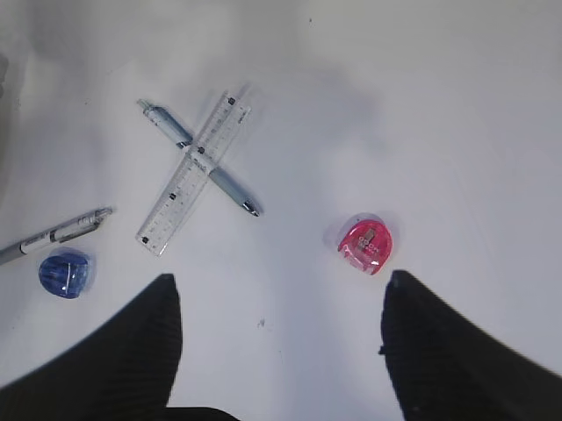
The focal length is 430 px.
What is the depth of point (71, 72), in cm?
40.6
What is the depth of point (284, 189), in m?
0.370
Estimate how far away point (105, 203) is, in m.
0.402
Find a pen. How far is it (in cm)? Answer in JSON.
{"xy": [84, 224], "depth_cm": 39.6}
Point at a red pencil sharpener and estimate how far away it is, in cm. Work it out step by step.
Position in the image: (365, 246)
Opposite edges: (353, 266), (382, 223)
Size in pixels = √((382 - 353)² + (266 - 223)²) = 52 px
True size ≈ 4.2 cm
Distance from the camera = focal length × true size / size in pixels = 430 × 4.2 / 52 = 34.7 cm
